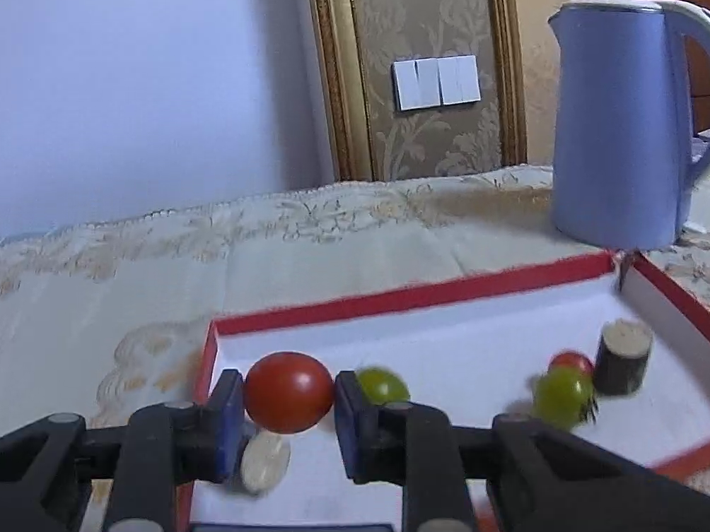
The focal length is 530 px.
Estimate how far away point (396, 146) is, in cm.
94.4
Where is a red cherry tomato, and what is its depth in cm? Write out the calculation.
Pixel: (288, 392)
Edges: (288, 352), (288, 433)
Apparent size = 433 − 352 = 81 px
Physical size ≈ 2.2 cm
Depth = focal length × physical size ÷ apparent size = 530 × 2.2 ÷ 81 = 14.4 cm
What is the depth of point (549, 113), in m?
1.03
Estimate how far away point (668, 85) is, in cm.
36.6
